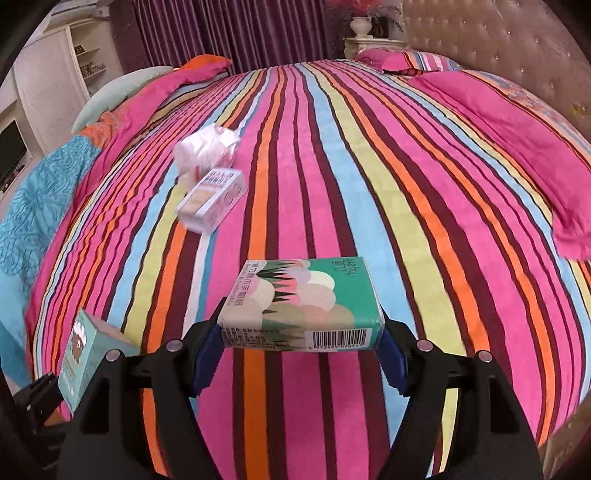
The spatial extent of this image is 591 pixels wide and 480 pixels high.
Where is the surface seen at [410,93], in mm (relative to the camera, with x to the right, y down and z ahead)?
(302, -407, 465)

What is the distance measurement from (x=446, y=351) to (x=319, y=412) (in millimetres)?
100

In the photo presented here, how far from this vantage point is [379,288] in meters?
0.167

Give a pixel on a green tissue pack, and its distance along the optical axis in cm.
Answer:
(306,302), 9.6 cm

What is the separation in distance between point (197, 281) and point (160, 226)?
0.386ft

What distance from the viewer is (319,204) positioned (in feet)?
0.763

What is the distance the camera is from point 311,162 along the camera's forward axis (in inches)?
11.12

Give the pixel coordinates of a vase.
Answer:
(360, 29)

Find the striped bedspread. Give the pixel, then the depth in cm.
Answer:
[369,184], 24.2 cm

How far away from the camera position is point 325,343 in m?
0.089

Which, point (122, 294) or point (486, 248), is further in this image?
point (122, 294)

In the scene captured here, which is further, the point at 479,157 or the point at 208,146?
the point at 479,157

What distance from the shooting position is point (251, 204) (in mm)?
248

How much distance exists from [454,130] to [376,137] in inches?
7.17

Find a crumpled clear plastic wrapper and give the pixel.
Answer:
[207, 151]

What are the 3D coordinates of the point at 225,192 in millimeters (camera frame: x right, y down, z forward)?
(-79, -53, 230)

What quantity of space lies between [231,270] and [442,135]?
39.1 cm

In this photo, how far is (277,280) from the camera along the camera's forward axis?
0.364 ft

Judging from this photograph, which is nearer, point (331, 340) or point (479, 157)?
point (331, 340)

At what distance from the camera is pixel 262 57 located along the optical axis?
6.007 feet

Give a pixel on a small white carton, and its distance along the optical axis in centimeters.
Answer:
(212, 201), 21.8 centimeters

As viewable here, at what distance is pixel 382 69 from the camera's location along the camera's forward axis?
62.4cm
